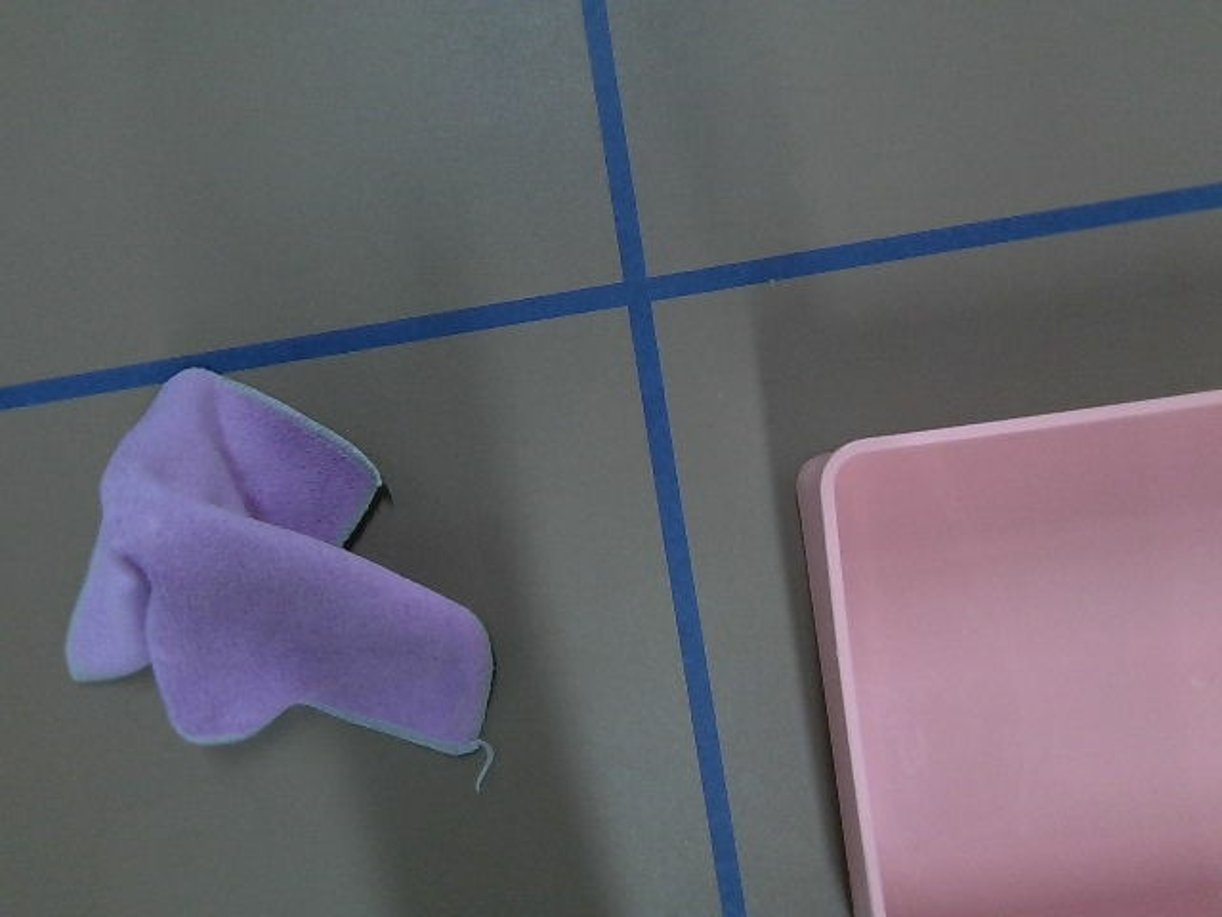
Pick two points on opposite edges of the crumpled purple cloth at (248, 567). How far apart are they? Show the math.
Actual span ≈ 14.5 cm
Edges: (98, 534), (477, 618)
Span in pixels = √((477 - 98)² + (618 - 534)²) = 388 px
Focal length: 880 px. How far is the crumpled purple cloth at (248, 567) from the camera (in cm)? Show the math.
Distance = focal length × actual span / span in pixels = 880 × 14.5 / 388 = 32.9 cm
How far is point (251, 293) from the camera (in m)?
0.380
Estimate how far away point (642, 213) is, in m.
0.373
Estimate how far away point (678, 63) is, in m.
0.371
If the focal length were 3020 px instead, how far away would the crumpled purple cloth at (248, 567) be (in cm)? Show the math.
Distance = focal length × actual span / span in pixels = 3020 × 14.5 / 388 = 112.9 cm
